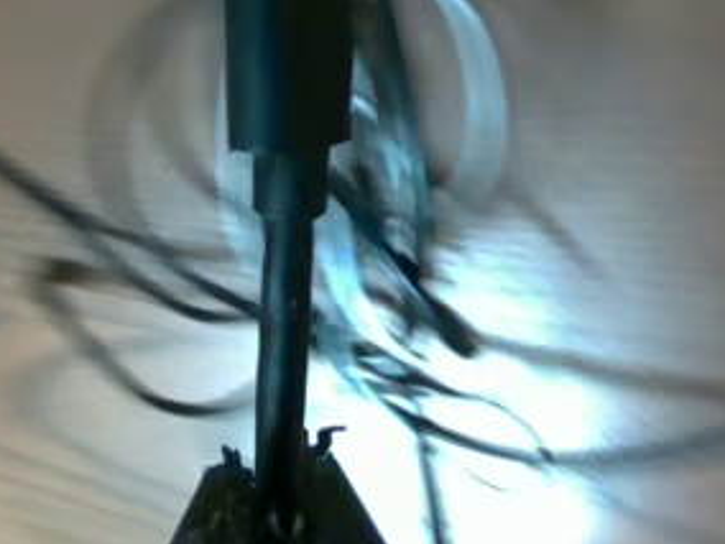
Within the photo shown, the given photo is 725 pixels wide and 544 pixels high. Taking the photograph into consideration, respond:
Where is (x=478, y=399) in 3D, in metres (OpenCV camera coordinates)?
(0.039, 0.044, 0.297)

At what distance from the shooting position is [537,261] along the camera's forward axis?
274mm

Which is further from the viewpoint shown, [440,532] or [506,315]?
[440,532]

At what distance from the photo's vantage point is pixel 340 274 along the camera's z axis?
0.293m

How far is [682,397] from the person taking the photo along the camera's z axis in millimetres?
278

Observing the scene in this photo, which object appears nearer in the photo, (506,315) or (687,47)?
(687,47)

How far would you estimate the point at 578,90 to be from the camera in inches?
9.89

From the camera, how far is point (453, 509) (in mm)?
317

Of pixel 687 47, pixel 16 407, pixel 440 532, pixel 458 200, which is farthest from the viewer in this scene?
pixel 16 407

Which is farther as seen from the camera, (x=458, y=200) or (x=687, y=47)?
(x=458, y=200)

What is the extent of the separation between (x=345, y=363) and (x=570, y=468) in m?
0.084

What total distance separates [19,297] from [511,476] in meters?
0.208

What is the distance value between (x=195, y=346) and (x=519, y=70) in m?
0.159

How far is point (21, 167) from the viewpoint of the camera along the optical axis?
1.025 ft

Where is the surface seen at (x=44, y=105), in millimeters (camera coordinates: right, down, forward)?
(-121, -63, 299)

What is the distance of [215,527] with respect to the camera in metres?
0.080

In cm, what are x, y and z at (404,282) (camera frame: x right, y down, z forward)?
(1.3, 0.3, 28.8)

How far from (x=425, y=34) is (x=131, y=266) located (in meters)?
0.143

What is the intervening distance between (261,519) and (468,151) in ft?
0.652

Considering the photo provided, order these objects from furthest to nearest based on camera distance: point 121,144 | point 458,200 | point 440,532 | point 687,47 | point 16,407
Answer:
point 16,407
point 440,532
point 121,144
point 458,200
point 687,47

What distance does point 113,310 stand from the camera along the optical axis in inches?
12.83

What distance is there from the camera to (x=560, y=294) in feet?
0.906

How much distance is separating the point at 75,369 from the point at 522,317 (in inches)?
7.31
